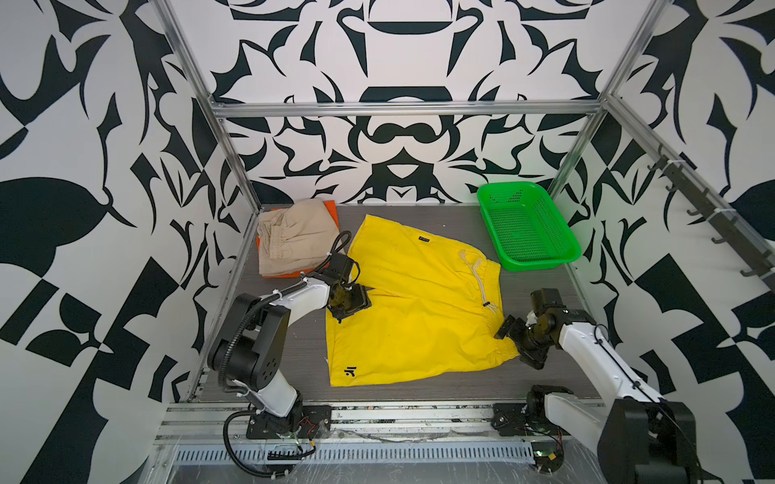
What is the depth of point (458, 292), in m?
0.98
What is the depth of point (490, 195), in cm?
121.3
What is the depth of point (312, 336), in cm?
89.5
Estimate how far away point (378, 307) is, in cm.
94.3
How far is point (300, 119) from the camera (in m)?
1.01
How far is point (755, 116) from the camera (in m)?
0.58
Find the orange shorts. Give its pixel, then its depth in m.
(331, 204), 1.242 m
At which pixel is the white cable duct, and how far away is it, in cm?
(497, 451), 71.6 cm
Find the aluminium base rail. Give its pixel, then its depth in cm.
(178, 424), 76.6 cm
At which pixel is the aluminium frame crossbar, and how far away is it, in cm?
(336, 108), 97.1 cm
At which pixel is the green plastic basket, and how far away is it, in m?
(526, 229), 1.162 m
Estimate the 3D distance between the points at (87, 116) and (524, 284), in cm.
116.4
